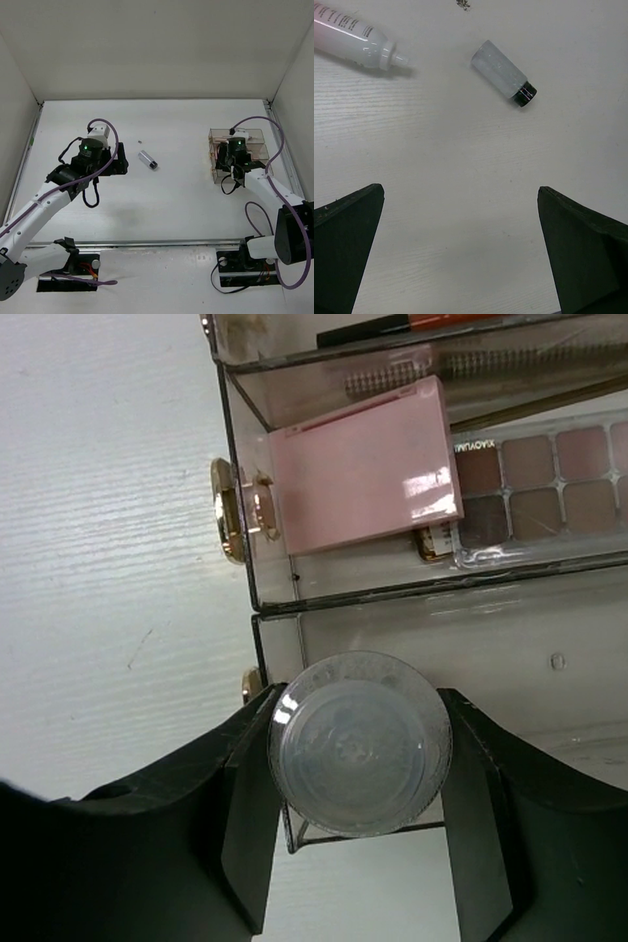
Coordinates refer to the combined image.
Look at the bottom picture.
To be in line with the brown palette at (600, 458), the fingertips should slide 9 cm right.
